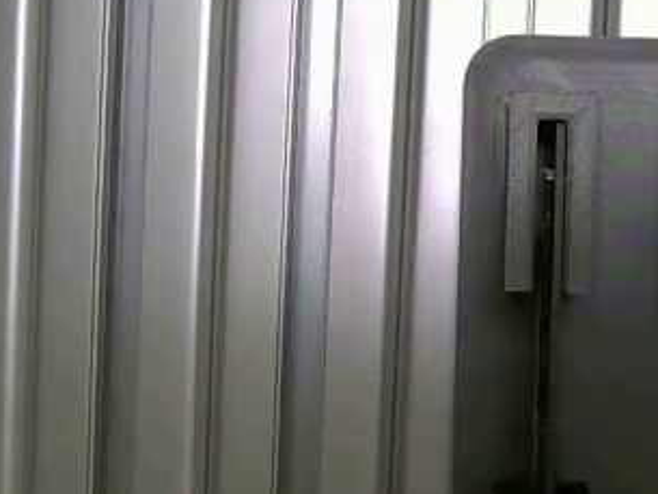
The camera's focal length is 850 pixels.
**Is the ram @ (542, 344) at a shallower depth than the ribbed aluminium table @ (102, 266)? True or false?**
True

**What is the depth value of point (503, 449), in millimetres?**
I'd say 168 millimetres.

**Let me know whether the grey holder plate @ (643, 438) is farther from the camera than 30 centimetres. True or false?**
False

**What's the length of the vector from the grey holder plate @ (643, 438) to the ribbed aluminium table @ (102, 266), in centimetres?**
My estimate is 11.9 centimetres.

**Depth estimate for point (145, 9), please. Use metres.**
Estimated at 0.190 metres.

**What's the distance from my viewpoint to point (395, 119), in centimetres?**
Close to 17.9 centimetres.

